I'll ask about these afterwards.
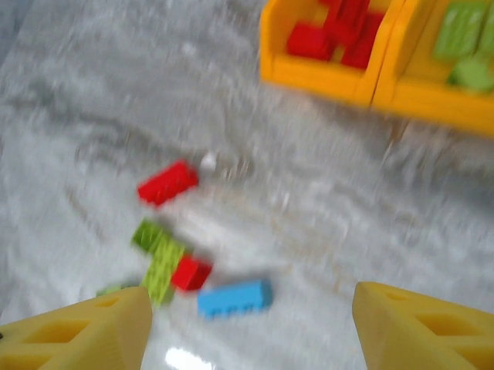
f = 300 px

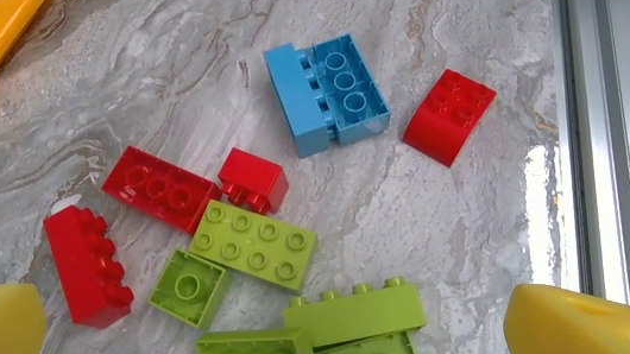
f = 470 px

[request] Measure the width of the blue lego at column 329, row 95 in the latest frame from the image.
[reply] 59 millimeters
